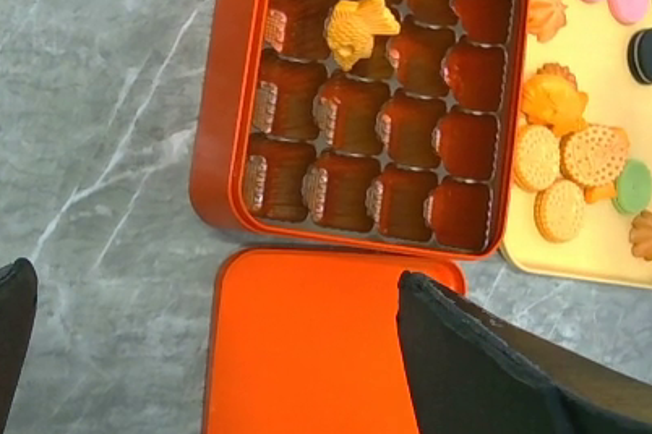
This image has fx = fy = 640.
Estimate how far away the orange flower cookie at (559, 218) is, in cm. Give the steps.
True size ≈ 4.6 cm
Edge pixels: (559, 180), (559, 242)
Apparent size = 242 - 180 = 62 px
Depth = focal length * true size / apparent size = 640 * 4.6 / 62 = 47.5 cm
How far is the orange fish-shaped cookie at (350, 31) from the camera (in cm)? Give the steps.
True size ≈ 3.6 cm
Edge pixels: (328, 43), (389, 12)
Apparent size = sqrt((389 - 328)^2 + (43 - 12)^2) = 68 px
Depth = focal length * true size / apparent size = 640 * 3.6 / 68 = 33.9 cm
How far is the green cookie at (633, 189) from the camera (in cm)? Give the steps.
True size ≈ 4.4 cm
Edge pixels: (631, 214), (636, 161)
Apparent size = sqrt((636 - 631)^2 + (214 - 161)^2) = 53 px
Depth = focal length * true size / apparent size = 640 * 4.4 / 53 = 53.1 cm
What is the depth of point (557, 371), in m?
0.087
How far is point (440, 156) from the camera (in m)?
0.375
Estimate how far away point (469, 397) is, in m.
0.104
